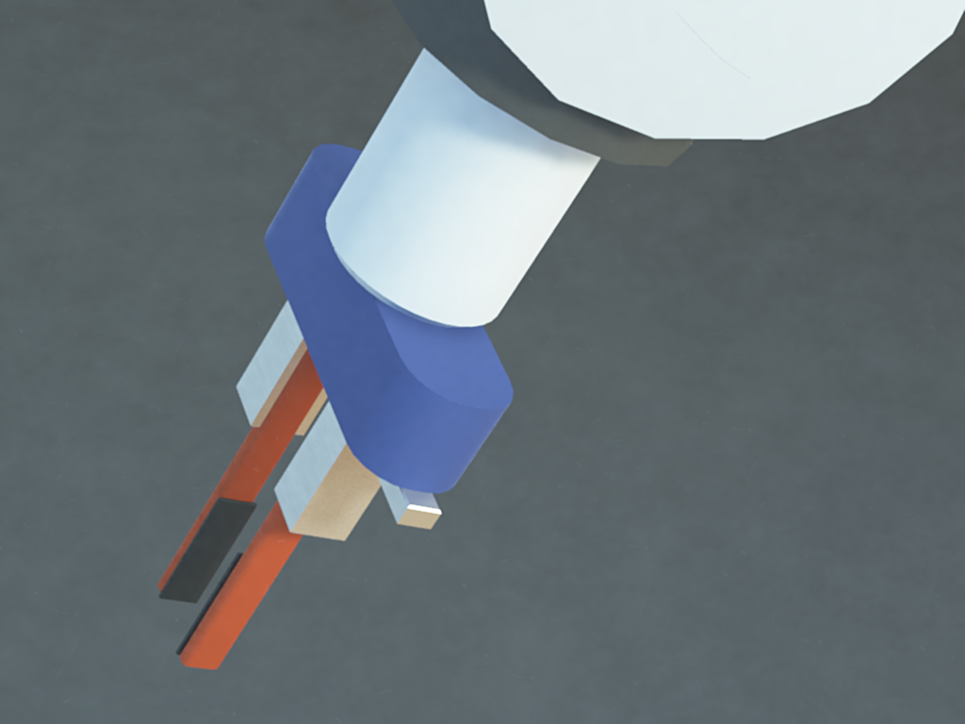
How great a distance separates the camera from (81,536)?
193.7 cm

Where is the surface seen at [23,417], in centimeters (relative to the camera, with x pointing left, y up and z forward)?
(41.3, -5.0, 203.5)

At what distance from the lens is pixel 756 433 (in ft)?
6.670

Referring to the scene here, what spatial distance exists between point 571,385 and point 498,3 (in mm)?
1637

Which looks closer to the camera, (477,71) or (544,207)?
(477,71)

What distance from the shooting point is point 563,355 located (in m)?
2.099

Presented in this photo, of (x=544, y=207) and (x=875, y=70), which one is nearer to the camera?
(x=875, y=70)

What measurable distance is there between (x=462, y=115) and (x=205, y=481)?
1.523 m

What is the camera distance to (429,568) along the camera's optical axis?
1917mm

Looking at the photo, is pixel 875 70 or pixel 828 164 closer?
pixel 875 70

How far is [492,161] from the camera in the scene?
49.0 cm

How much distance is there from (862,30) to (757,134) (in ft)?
0.105

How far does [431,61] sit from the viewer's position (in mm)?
495

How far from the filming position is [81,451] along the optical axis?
6.584 ft

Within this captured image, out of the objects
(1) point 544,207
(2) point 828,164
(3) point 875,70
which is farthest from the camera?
(2) point 828,164

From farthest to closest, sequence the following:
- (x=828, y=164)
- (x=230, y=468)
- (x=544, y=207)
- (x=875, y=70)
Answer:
(x=828, y=164)
(x=230, y=468)
(x=544, y=207)
(x=875, y=70)

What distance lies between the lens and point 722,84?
1.492ft

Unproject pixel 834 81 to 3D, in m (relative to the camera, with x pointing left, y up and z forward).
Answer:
(-0.071, 0.056, 0.455)

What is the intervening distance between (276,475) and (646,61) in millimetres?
1562

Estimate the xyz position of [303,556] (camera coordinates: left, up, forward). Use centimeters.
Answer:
(15.2, -16.5, 192.5)

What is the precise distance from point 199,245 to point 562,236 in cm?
35.3

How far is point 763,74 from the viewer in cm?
45.3

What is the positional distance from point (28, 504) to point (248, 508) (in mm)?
1422
